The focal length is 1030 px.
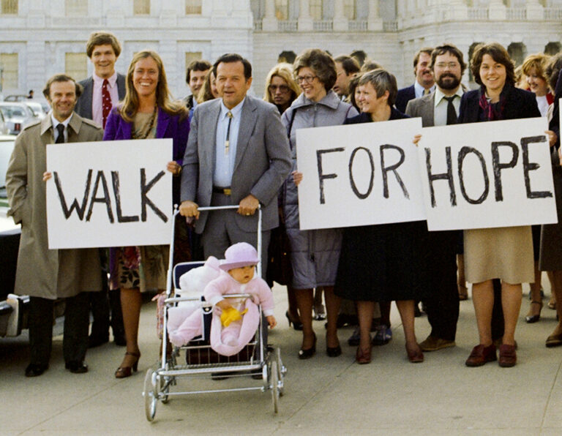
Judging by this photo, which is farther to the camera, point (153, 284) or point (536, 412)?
point (153, 284)

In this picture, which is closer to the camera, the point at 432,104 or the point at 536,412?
the point at 536,412

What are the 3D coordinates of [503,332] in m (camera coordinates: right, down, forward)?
(1.61, 0.83, 7.48)

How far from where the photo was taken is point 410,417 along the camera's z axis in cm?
581

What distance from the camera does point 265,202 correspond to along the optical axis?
687 centimetres

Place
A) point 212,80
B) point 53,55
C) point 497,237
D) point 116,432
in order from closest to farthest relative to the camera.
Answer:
point 116,432 < point 497,237 < point 212,80 < point 53,55

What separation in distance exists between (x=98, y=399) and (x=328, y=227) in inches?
78.3

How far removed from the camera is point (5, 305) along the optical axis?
23.7ft

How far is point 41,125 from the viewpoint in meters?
7.40

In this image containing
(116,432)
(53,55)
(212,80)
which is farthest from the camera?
(53,55)

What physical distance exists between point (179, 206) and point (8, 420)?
5.71ft

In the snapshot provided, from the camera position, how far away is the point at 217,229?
273 inches

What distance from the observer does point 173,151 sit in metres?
7.31

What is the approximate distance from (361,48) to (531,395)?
211 ft

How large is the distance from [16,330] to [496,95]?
3.70 metres

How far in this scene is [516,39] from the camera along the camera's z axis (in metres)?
64.9

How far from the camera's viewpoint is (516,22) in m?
65.1

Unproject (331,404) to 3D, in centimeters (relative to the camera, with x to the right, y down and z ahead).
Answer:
(30, 111, 616)

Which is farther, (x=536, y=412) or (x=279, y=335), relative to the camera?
(x=279, y=335)

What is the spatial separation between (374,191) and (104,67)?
105 inches

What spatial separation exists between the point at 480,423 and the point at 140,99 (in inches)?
127

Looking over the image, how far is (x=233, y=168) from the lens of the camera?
22.7 ft

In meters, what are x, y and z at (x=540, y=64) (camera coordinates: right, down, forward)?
(2.30, -1.36, 9.18)
